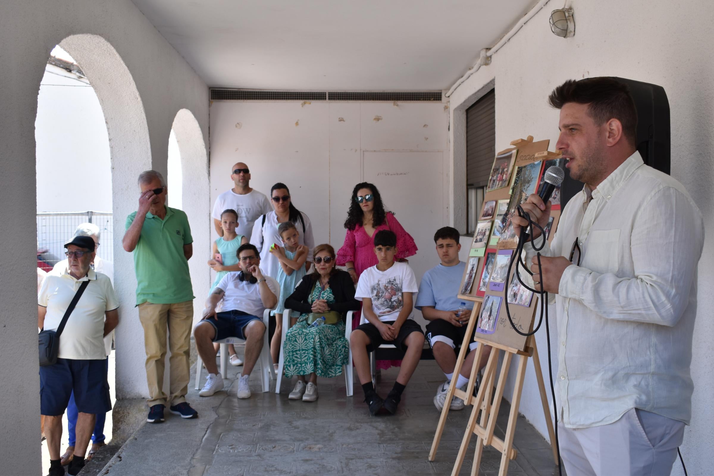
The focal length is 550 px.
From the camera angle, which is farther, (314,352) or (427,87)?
(427,87)

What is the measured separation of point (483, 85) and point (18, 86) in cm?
385

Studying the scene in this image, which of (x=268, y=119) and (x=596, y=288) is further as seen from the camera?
(x=268, y=119)

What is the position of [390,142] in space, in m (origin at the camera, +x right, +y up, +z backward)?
(0.41, 1.17, -6.71)

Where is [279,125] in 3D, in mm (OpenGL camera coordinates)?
(-939, 1362, -6641)

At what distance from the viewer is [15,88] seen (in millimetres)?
2461

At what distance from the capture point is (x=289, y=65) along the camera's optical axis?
5594 millimetres

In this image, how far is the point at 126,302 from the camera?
424 cm

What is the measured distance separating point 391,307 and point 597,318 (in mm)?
2823

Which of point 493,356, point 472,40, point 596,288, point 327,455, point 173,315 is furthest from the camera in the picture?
point 472,40

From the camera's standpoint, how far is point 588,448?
59.1 inches

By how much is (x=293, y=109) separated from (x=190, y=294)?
3410 mm

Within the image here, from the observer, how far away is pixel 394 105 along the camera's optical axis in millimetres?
6707

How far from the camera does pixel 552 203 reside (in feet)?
8.67

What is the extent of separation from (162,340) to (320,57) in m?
3.05

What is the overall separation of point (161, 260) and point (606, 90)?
3.04 m

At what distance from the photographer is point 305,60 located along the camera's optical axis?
5.42 meters

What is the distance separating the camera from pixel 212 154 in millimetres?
6633

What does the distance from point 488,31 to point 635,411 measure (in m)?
3.77

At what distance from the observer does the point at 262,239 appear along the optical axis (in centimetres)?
507

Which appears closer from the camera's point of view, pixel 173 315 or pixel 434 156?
pixel 173 315

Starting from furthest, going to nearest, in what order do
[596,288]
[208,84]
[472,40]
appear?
[208,84], [472,40], [596,288]

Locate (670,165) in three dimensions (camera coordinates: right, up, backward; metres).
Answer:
(1.24, 0.29, -2.18)
